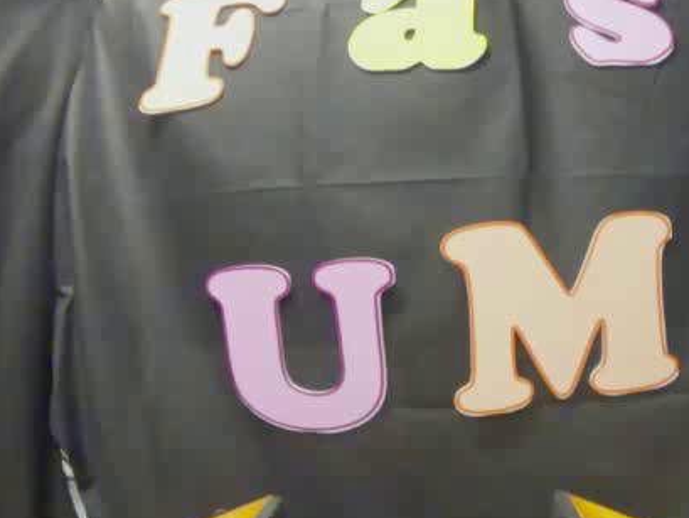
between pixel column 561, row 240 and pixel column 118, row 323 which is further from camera pixel column 118, row 323
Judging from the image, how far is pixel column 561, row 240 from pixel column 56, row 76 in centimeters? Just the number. 105.7
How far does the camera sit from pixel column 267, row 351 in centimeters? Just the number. 89.8
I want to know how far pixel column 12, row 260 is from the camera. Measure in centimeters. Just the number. 87.2
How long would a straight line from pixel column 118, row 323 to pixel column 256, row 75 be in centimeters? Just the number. 56.6
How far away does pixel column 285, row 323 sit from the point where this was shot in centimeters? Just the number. 89.9
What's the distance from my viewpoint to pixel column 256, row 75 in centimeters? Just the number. 95.8
